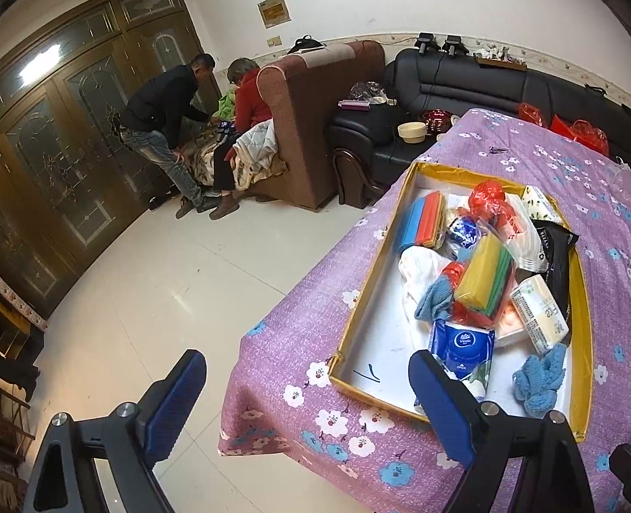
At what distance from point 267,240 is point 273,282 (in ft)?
1.083

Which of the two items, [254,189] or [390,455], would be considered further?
[254,189]

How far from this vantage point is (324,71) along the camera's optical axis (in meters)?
1.168

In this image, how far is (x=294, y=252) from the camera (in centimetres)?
147.5

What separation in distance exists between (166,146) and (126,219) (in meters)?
1.235

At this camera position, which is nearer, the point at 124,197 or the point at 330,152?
the point at 330,152

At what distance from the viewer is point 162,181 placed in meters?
2.538

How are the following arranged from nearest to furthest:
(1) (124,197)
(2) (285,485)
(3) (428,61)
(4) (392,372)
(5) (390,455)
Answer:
(5) (390,455) → (4) (392,372) → (2) (285,485) → (3) (428,61) → (1) (124,197)

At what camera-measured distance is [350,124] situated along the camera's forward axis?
1265 mm

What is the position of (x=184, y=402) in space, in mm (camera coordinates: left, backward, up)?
(49, -80, -53)

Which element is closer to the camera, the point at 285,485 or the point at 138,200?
the point at 285,485

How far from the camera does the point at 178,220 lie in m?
2.062

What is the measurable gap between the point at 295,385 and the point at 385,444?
0.310ft

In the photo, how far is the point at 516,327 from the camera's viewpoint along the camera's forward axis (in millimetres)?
181

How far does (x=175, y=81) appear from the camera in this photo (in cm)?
134.2

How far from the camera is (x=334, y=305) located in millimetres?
265

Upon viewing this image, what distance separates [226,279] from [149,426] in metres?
1.471

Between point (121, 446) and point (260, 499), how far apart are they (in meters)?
1.056

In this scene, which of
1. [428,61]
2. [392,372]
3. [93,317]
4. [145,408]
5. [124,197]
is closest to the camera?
[145,408]

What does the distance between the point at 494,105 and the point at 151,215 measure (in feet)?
9.565

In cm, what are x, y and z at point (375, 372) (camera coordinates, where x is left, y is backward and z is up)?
(-5.2, -20.7, -9.7)

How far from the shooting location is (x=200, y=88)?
2.463 meters

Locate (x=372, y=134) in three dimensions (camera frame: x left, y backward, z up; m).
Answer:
(-0.285, -1.229, 0.613)
